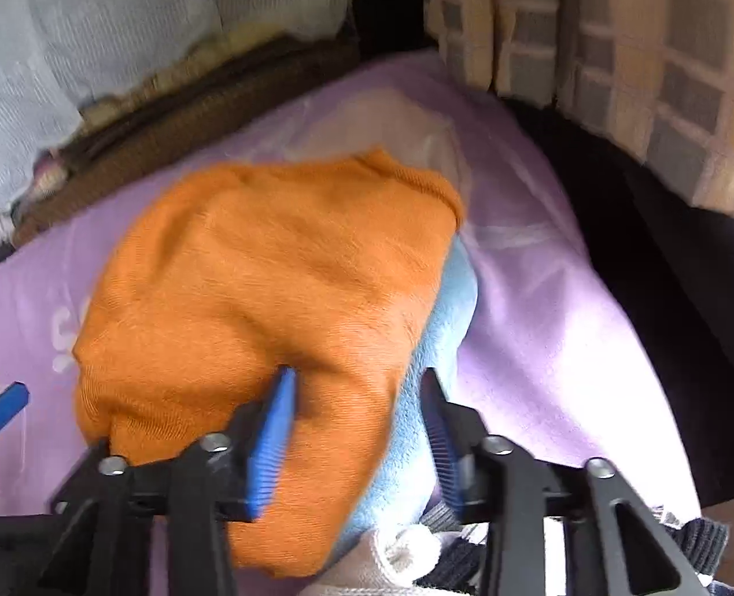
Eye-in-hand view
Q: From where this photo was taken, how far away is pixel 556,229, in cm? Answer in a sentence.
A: The estimated depth of pixel 556,229 from the camera is 20.9 centimetres.
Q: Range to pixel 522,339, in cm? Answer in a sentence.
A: The camera is separated from pixel 522,339 by 18.1 centimetres.
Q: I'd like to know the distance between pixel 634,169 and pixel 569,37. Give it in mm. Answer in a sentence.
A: The estimated distance from pixel 569,37 to pixel 634,169 is 181 millimetres.
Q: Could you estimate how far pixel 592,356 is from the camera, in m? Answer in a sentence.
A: The estimated depth of pixel 592,356 from the camera is 0.165 metres.
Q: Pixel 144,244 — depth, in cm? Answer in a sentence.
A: In this image, the depth of pixel 144,244 is roughly 15.8 centimetres.
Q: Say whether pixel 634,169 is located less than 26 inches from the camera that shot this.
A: yep
